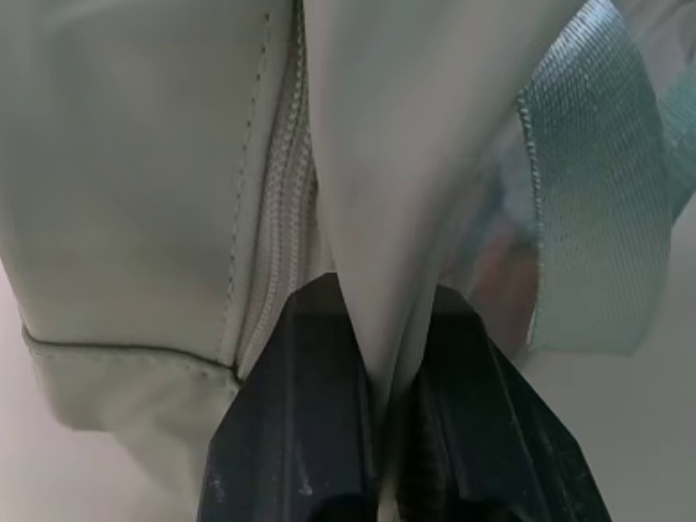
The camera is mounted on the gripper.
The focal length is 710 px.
Estimate the camera's range to the point at x=309, y=253.
Answer:
4.0 inches
Checking: how far is the pouch at x=140, y=119 from the point at x=144, y=176?
Answer:
0.4 inches
which is nearer, the pouch at x=140, y=119 or the point at x=429, y=348
Answer:
the point at x=429, y=348
Work out how far the point at x=144, y=176 is from the camera's viewpoint.
Answer:
4.1 inches
depth of the point at x=24, y=67
Answer:
3.9 inches
Now determine: the point at x=137, y=69 or the point at x=366, y=137, which is farther from the camera?
Answer:
the point at x=137, y=69
depth from camera for the point at x=248, y=219
Answer:
4.1 inches
How much distance lies between the point at x=24, y=67 and the point at x=429, y=348, point to point?
Answer:
2.9 inches
